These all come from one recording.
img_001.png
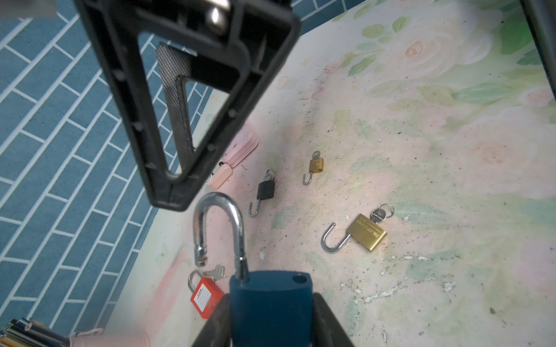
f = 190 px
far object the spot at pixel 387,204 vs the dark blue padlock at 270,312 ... The spot at pixel 387,204.
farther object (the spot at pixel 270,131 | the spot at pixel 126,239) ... The spot at pixel 126,239.
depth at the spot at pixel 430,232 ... 20.0 cm.
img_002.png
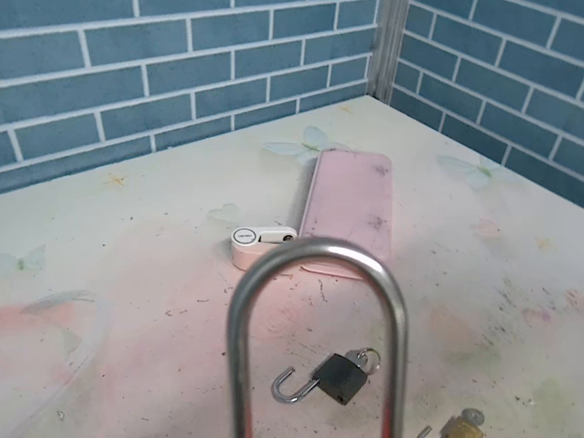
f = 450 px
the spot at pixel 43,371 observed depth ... 32.6 cm.
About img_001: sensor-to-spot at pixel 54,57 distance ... 42.7 cm.
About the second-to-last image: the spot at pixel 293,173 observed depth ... 33.5 cm.
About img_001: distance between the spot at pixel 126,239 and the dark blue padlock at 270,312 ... 59.6 cm.
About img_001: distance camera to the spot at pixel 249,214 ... 35.0 cm.
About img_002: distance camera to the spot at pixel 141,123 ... 60.1 cm.
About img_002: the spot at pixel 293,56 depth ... 70.7 cm.
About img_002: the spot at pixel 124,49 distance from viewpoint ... 55.0 cm.
